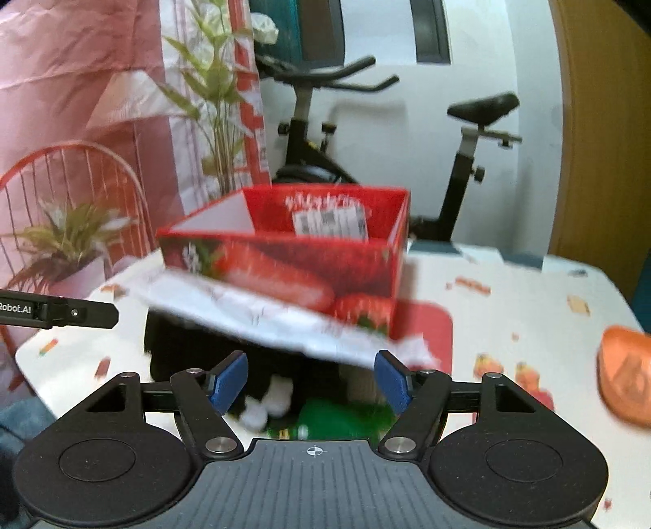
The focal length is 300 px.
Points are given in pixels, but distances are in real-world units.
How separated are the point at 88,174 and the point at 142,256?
23.1 cm

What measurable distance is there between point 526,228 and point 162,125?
3.625 feet

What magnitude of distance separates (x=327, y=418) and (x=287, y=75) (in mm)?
844

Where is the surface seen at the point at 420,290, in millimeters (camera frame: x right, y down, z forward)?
(154, 10, 418)

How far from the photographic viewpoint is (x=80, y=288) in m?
0.464

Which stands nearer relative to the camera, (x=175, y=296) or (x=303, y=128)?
(x=175, y=296)

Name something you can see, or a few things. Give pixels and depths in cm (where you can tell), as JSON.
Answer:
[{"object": "red wire chair", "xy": [69, 187]}, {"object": "exercise bike", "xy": [326, 134], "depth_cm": 95.1}]

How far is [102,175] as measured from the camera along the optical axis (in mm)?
466

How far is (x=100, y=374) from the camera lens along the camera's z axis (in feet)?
0.999

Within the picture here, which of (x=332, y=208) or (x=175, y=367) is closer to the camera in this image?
(x=175, y=367)

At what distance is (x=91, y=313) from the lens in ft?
0.549

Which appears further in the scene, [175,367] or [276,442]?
[175,367]

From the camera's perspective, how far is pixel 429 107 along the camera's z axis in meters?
0.973

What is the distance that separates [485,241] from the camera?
113.7 cm

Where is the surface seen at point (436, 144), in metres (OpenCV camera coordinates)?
(0.486, -0.547, 1.032)

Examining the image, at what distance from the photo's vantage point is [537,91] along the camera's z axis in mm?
578

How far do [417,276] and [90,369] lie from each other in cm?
49.6

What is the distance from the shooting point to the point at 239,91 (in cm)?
75.6
